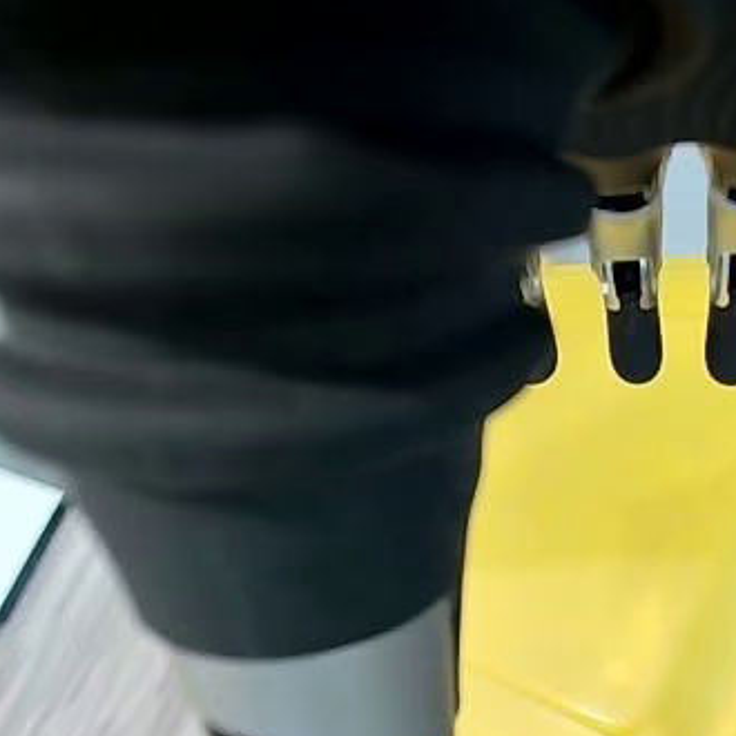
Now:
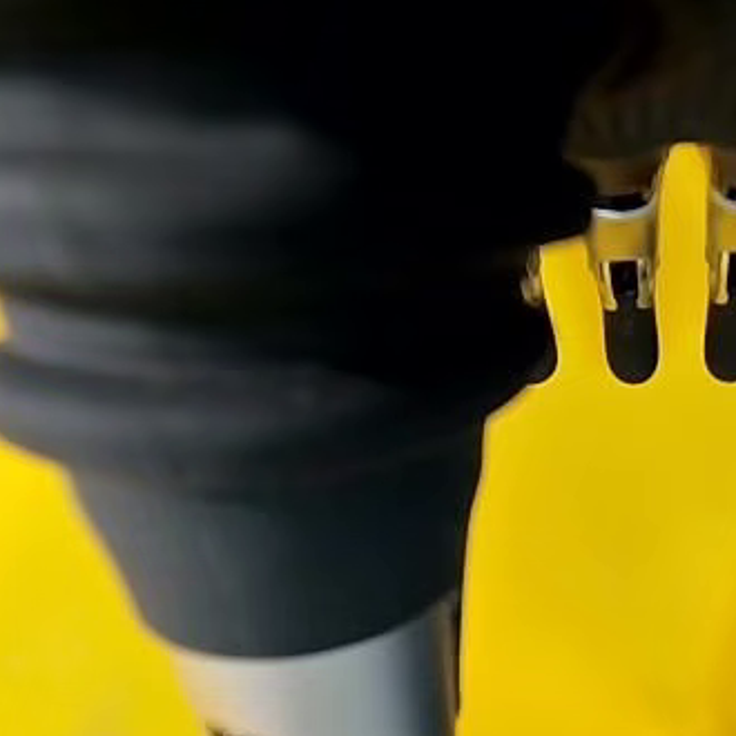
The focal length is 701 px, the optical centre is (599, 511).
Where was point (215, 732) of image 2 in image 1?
on the gripper
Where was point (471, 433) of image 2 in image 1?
on the gripper
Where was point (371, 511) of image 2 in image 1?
on the gripper
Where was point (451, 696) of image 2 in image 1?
on the gripper
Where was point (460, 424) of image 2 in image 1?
on the gripper
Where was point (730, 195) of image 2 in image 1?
on the gripper
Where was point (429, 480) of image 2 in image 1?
on the gripper
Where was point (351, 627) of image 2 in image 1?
on the gripper
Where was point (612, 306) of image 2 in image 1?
on the gripper
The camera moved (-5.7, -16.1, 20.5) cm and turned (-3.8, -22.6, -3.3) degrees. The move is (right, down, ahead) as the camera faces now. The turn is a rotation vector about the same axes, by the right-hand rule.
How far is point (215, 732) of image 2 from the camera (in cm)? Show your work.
Same point in image 1: it moves with the camera, so can't triangulate
Estimated depth ≈ 7.3 cm
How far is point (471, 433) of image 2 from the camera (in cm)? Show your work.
Same point in image 1: it moves with the camera, so can't triangulate
Estimated depth ≈ 6.5 cm
